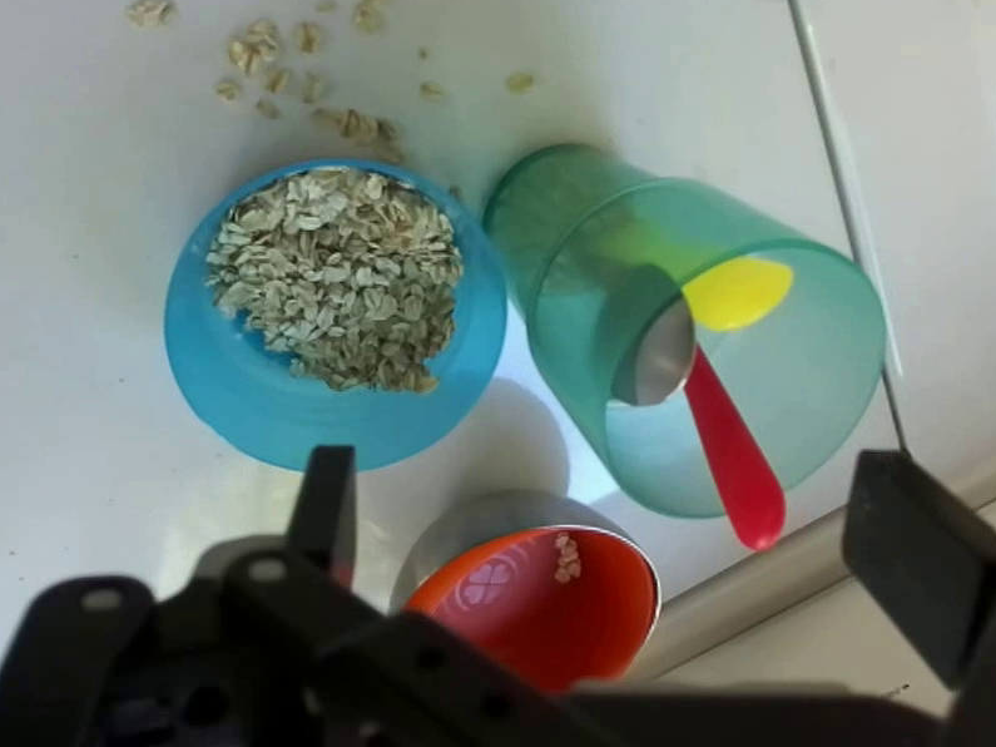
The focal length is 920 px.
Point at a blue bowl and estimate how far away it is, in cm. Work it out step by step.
Pixel: (272, 411)
Edges: (166, 314), (505, 314)
Size in the image = 505 - 166 = 339 px
True size ≈ 12.1 cm
Distance from the camera = focal length · true size / size in the image = 920 · 12.1 / 339 = 32.8 cm
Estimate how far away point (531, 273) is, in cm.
31.6
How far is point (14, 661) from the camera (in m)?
0.097
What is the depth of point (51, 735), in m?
0.086
